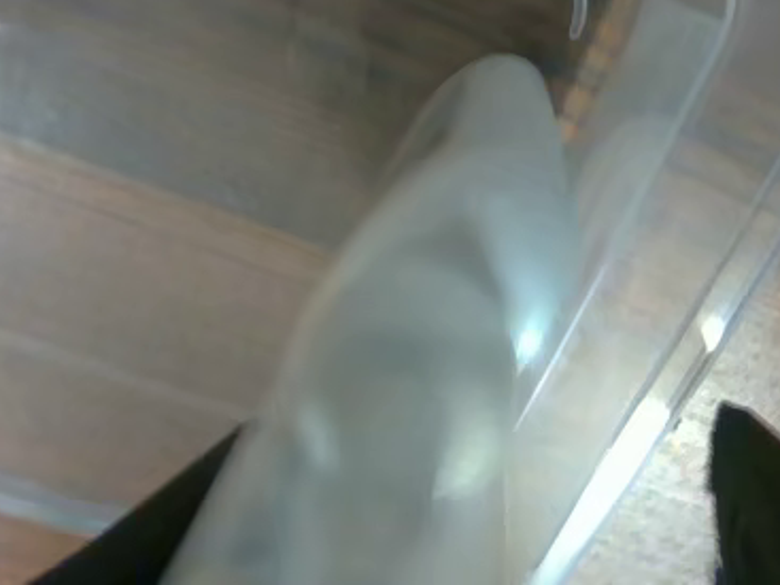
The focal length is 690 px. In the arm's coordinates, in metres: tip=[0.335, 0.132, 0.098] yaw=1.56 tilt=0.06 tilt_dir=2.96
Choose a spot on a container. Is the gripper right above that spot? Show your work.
Container: at (143, 13)
Going straight down, the gripper lands at: (467, 186)
Gap right in the picture ≈ -0.085 m
Gap up in the picture ≈ 0.047 m
Picture right, in the arm's axes = (cos(yaw), sin(yaw)) = (cos(1.56), sin(1.56)) = (0.011, 1.000)
Picture up, in the arm's axes = (-sin(yaw), cos(yaw)) = (-1.000, 0.011)
Move = gap right × picture right + gap up × picture up = -0.085 × (0.011, 1.000) + 0.047 × (-1.000, 0.011) = (-0.048, -0.084) m
Target = tip + move = (0.335, 0.132) + (-0.048, -0.084) = (0.287, 0.048) m
Distance to move = √((-0.048)² + (-0.084)²) = 0.097 m
Lined up (within 0.02 m)? 0.097 ≥ 0.02, so no
